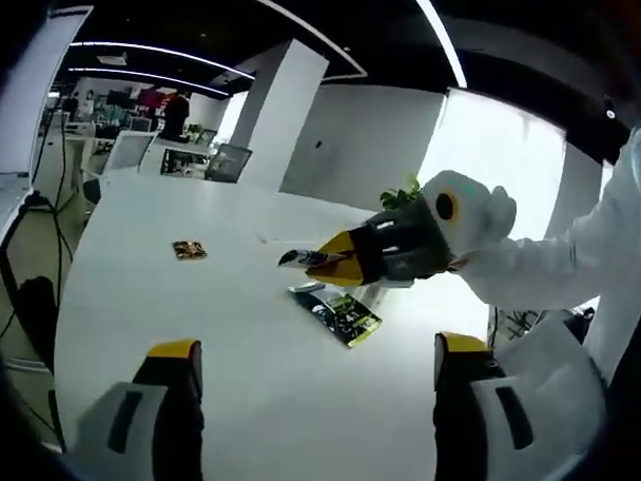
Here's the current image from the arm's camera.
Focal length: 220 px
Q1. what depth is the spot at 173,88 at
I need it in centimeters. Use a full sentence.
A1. Measured from the camera, the spot at 173,88 is 401.5 cm away.

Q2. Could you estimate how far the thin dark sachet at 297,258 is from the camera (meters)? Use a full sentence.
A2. The camera sees the thin dark sachet at 297,258 at a depth of 0.179 m.

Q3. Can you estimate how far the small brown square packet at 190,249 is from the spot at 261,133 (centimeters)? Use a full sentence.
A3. A straight line from the spot at 261,133 to the small brown square packet at 190,249 would be 264.4 cm long.

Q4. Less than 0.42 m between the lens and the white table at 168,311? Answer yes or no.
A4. yes

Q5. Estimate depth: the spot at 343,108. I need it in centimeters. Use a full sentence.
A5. The spot at 343,108 sits 319.9 cm from the camera.

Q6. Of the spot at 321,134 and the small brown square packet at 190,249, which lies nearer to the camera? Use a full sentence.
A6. Depth-wise, of the spot at 321,134 and the small brown square packet at 190,249, the nearer is the small brown square packet at 190,249.

